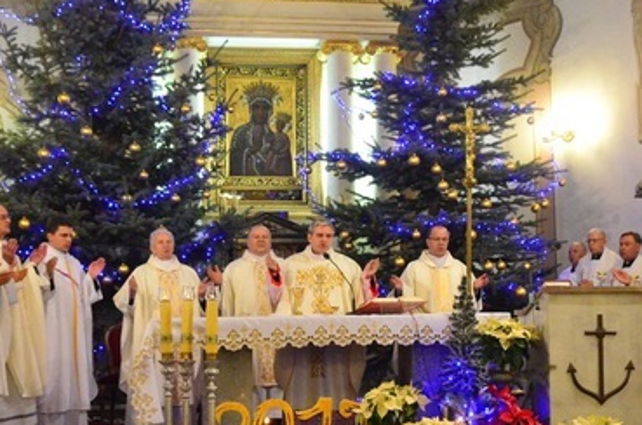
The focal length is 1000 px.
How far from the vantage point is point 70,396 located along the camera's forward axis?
8.43 metres

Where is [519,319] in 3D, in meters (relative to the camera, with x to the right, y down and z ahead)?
(1.52, 0.82, 7.55)

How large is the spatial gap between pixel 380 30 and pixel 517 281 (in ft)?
15.2

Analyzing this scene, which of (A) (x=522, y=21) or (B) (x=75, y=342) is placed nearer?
(B) (x=75, y=342)

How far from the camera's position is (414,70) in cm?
1208

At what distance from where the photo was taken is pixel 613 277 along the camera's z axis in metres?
9.50

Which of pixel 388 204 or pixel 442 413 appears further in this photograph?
pixel 388 204

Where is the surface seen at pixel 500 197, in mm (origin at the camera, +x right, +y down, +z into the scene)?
(2095, -173, 11603)

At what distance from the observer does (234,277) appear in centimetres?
898

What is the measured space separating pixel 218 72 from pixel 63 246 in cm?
551

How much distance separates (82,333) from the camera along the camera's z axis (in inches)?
343

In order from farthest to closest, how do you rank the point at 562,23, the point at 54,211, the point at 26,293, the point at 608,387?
1. the point at 562,23
2. the point at 54,211
3. the point at 26,293
4. the point at 608,387

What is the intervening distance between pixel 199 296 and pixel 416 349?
2.11m

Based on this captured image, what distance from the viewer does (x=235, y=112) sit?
548 inches

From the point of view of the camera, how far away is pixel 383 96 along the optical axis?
38.9 feet

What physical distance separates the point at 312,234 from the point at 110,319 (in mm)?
2875

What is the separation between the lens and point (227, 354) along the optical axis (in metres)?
7.79

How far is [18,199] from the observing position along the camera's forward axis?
33.6 feet

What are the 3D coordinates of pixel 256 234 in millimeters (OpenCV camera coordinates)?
(-568, 198, 8990)

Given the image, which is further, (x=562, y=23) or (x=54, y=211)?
(x=562, y=23)

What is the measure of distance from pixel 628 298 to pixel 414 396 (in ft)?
5.44

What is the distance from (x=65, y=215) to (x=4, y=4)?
4.41 meters

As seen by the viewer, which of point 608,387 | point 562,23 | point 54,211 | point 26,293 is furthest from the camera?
point 562,23
